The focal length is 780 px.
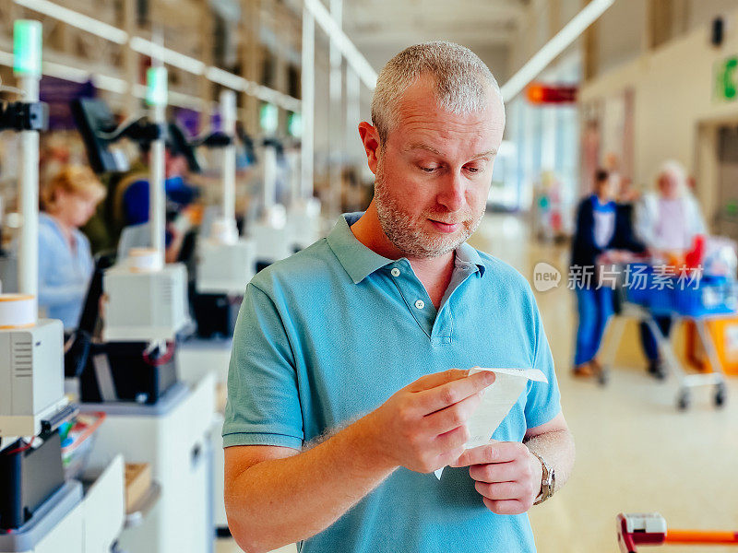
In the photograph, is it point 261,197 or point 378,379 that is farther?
point 261,197

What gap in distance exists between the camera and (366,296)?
1267 mm

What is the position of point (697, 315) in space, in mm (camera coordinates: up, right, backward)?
(-167, 1404, -3311)

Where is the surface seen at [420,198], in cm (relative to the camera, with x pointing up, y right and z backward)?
(12, 8, -119)

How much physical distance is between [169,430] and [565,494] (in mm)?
1356

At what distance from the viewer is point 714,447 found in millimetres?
4754

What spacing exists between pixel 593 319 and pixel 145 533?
4408 mm

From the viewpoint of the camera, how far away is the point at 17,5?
22.8 ft

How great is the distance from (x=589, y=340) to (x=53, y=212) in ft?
12.9

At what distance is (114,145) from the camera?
2.68 metres

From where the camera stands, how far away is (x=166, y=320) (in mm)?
2461

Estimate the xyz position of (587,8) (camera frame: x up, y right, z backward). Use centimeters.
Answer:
(72, 59, -209)

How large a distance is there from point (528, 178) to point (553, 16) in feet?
16.2

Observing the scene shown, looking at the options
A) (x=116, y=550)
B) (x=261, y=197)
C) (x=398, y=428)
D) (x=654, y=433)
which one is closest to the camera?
(x=398, y=428)

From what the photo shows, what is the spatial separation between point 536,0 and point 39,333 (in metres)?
2.02

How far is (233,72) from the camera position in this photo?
9.72 m

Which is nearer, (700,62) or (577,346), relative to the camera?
(577,346)

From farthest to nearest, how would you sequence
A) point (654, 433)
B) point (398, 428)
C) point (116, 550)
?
point (654, 433)
point (116, 550)
point (398, 428)

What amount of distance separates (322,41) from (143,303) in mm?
4642

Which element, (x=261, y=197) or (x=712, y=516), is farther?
(x=261, y=197)

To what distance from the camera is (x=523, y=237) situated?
3904mm

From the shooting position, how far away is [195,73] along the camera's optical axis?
40.8 ft

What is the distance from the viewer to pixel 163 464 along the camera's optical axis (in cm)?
264
